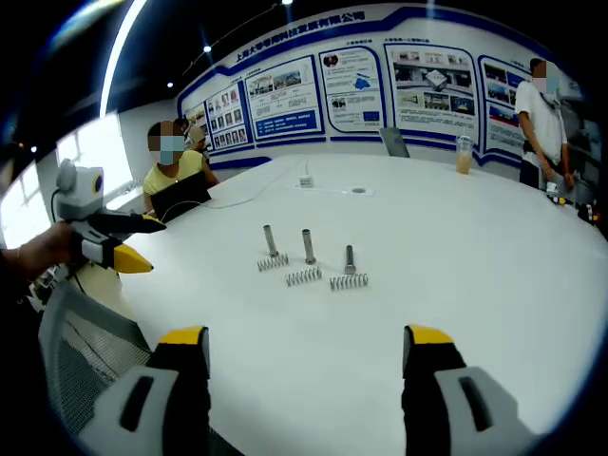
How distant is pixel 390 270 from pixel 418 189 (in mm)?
388

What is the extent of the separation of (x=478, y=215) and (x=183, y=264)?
27.73 inches

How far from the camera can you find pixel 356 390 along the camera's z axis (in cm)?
14.3

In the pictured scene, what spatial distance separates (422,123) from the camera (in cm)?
157.2

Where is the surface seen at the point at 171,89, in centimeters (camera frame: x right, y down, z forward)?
(-319.7, -342.1, 291.9)

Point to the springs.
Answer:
(304, 276)

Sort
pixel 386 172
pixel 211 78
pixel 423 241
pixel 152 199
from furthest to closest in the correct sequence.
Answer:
pixel 211 78
pixel 386 172
pixel 152 199
pixel 423 241

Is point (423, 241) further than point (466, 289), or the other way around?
point (423, 241)

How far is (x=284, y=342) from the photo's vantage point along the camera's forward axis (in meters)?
0.203

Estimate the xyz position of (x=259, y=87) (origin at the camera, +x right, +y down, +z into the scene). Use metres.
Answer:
(-0.678, -2.105, 2.235)

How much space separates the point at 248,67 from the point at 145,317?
10.710ft

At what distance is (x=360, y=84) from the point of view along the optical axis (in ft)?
5.429

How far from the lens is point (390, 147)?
105.6 centimetres

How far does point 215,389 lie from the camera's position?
0.492ft

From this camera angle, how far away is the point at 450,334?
0.545 ft

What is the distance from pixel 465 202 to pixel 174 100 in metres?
5.649

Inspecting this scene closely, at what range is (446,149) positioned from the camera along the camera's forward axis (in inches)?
61.94

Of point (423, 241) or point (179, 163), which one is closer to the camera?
point (423, 241)
